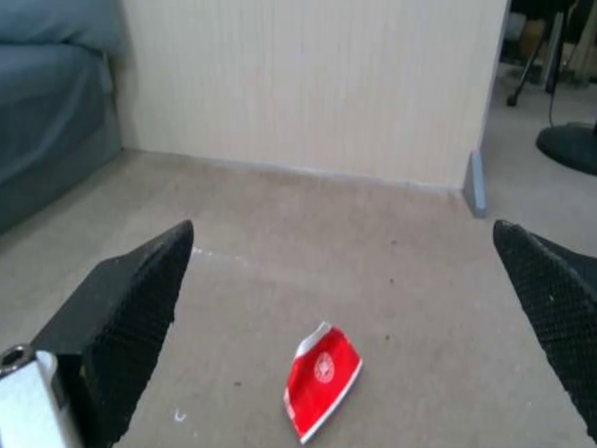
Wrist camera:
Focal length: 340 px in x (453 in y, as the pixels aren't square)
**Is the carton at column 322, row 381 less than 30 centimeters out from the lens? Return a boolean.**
False

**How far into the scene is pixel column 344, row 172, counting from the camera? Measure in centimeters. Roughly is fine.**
118 centimeters.

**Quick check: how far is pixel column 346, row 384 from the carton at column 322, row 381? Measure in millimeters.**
40 millimeters.

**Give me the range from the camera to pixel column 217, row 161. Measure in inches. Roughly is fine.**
49 inches.

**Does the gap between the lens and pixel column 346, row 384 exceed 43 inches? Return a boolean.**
False

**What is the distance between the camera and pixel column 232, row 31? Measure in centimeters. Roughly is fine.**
107 centimeters.

